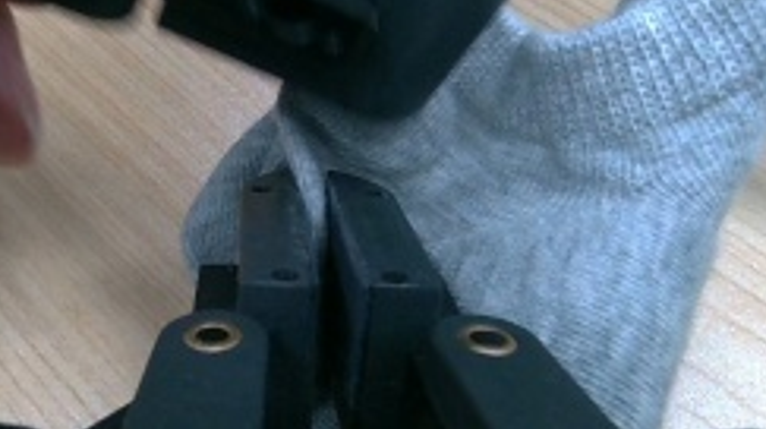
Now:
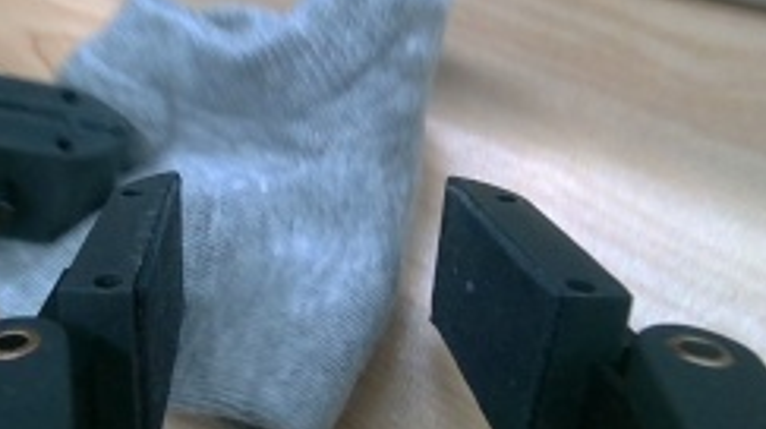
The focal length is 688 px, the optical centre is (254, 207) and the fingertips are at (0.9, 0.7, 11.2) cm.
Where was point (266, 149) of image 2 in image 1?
[552, 189]
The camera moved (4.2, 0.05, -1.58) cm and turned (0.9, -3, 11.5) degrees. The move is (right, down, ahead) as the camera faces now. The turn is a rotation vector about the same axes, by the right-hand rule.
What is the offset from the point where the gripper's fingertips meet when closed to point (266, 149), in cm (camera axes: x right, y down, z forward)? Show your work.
Same point in image 1: (552, 189)
Lens distortion: small
Corrected for the turn = (552, 189) rotated by (-0.9, 3, -11.5) degrees = (586, 135)
Shift in x = 586 - 266 = 320 px
Pixels from centre = 586 - 254 = 332 px
Depth = (focal length × move right - pixels from centre × move ahead) / shift = (688 × 4.2 - 332 × (-1.58)) / 320 = (2889.6 - (-524.56)) / 320 = 3414.16 / 320 = 10.7 cm
Right of the camera = (x - centre x) × depth / focal length = (266 - 254) × 10.7 / 688 = 0.2 cm
Down from the camera = (y - centre y) × depth / focal length = (149 - 207) × 10.7 / 688 = -0.9 cm
From the fingertips = (right, down, depth) - fingertips = (0.2, -0.9, 10.7) - (0.9, 0.7, 11.2) = (-0.7, -1.6, -0.5) cm
If I closed now, would that point be between the fingertips? maybe
